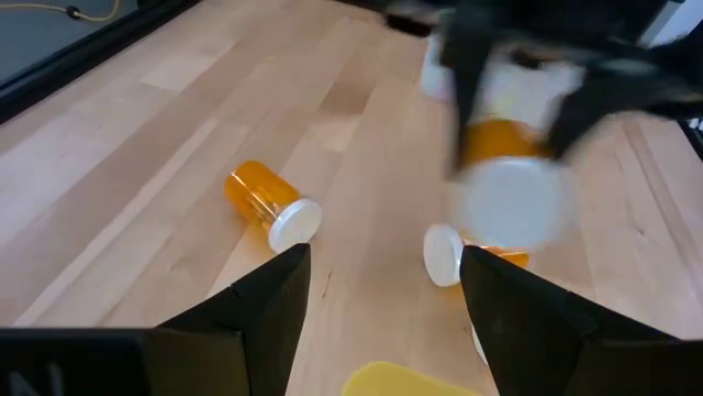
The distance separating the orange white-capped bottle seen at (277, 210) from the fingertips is sixteen centimetres.
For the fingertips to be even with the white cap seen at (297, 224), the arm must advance fourteen centimetres.
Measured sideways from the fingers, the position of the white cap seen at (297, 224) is five centimetres to the left.
